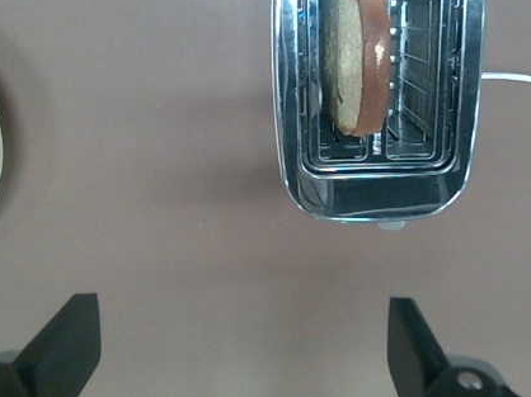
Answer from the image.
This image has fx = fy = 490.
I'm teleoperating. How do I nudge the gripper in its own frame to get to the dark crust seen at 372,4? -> Move 3in to the right, 5in up and 6in forward.
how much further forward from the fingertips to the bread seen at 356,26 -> That'd be 7in.
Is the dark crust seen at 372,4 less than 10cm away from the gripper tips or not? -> No.
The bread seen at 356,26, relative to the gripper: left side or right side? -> My answer: right.
